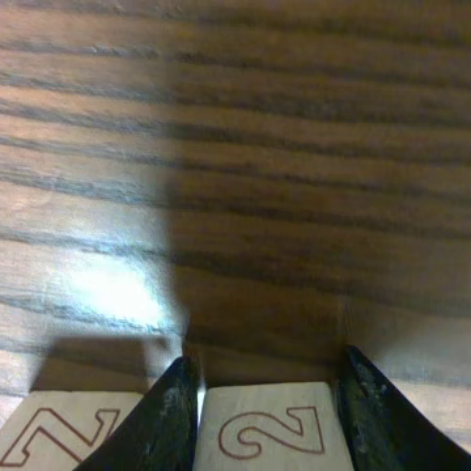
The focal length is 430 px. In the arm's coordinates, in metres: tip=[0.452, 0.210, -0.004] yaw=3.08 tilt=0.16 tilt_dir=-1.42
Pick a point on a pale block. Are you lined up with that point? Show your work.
Pale block: pixel (60, 424)
Spot straight below the gripper: (255, 389)
Error right in the picture ≈ -0.040 m
Error up in the picture ≈ -0.003 m
Picture right, in the arm's axes = (cos(yaw), sin(yaw)) = (cos(3.08), sin(3.08)) = (-0.998, 0.062)
Picture up, in the arm's axes = (-sin(yaw), cos(yaw)) = (-0.062, -0.998)
Move = error right × picture right + error up × picture up = -0.040 × (-0.998, 0.062) + (-0.003) × (-0.062, -0.998) = (0.040, 0.001) m
New position = tip + move = (0.452, 0.210) + (0.040, 0.001) = (0.492, 0.211) m
Length of the move = √(0.040² + 0.001²) = 0.040 m
Lined up (within 0.02 m)? 0.040 ≥ 0.02, so no
